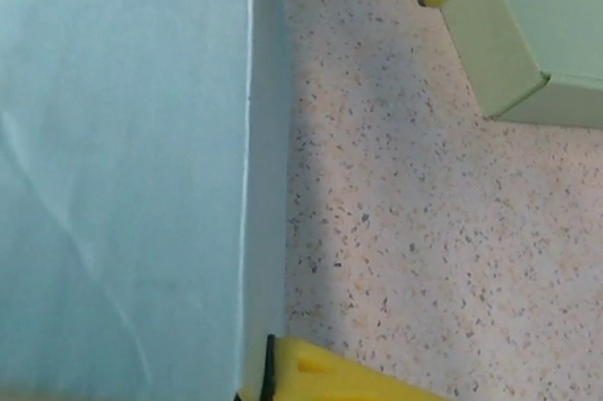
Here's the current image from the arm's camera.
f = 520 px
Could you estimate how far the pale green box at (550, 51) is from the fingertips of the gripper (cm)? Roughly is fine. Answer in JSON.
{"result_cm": 27}
